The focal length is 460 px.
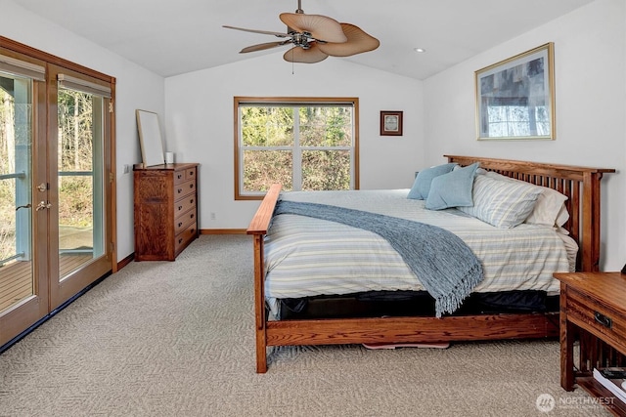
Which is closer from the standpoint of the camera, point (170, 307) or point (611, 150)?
point (611, 150)

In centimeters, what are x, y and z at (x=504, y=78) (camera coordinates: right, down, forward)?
(172, -117, 411)

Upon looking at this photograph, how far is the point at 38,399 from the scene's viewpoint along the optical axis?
7.22ft

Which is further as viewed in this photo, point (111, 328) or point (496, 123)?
point (496, 123)

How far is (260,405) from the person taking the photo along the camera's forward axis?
2.15 m

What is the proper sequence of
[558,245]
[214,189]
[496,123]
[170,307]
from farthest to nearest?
[214,189]
[496,123]
[170,307]
[558,245]

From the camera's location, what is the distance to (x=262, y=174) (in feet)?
22.0

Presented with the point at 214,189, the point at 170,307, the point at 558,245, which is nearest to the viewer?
the point at 558,245

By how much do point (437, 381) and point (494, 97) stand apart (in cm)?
294

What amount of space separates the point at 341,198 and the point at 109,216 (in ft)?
7.46

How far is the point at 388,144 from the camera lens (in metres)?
6.65

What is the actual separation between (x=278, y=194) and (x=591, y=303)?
266 cm

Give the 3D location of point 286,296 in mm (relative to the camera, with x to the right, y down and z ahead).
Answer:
(-149, 486, 2529)

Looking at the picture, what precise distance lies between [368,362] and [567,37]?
8.65 ft

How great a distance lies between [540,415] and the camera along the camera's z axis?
2055 mm

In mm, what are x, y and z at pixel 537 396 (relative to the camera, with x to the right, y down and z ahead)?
(1089, 911, 2221)

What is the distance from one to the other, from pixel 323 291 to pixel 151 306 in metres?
1.71

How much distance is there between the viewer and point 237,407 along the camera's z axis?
7.01ft

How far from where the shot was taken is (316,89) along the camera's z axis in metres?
6.50

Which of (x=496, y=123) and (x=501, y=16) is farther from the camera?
(x=496, y=123)

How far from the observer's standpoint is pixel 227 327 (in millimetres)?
3139

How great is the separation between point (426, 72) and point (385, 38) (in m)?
1.28

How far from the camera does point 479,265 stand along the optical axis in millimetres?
2641
